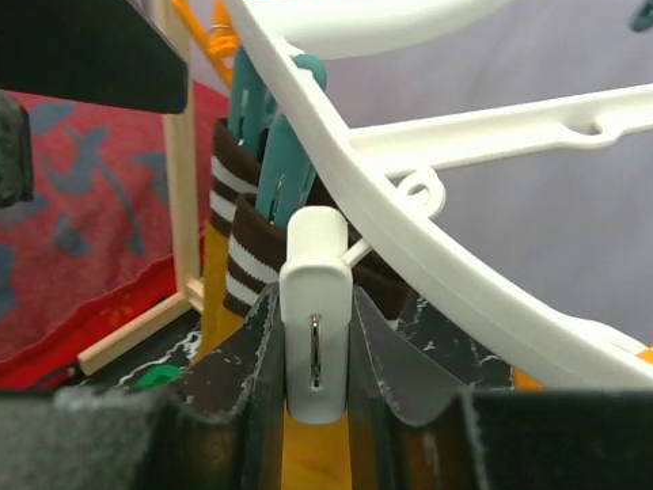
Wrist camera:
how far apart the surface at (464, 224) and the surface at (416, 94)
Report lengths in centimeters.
17.4 cm.
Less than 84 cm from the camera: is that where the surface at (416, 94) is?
Yes.
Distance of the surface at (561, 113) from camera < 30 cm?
Yes.
